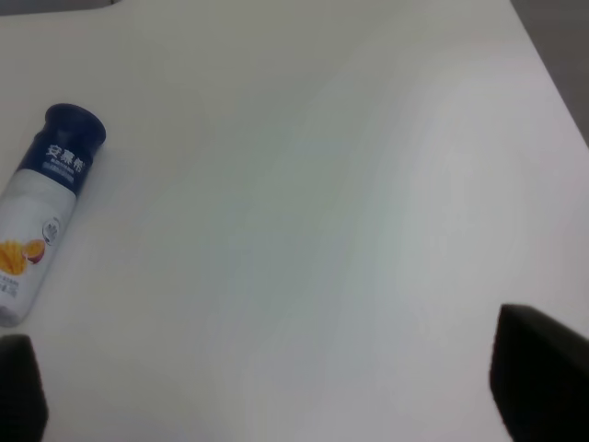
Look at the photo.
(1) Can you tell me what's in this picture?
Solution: A white bottle with a dark blue top and fruit pictures on it lies on a plain pale surface, with dark gripper parts showing at the lower corners.
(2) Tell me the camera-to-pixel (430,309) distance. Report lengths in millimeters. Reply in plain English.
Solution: Looks like 413mm.
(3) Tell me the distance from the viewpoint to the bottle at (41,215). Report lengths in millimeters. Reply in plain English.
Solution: 409mm.
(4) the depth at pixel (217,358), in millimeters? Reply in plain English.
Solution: It's 390mm away.
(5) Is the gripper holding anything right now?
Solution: No, it's empty.
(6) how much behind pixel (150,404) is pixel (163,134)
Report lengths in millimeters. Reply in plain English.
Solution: 140mm behind.
